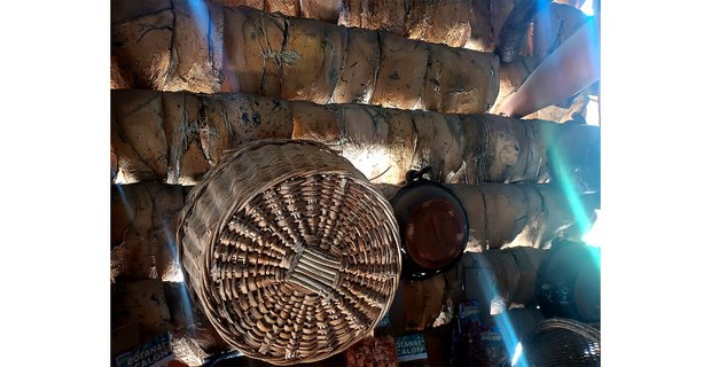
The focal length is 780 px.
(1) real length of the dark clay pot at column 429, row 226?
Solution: 0.27 metres
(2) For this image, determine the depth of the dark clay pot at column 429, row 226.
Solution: 1.97 metres
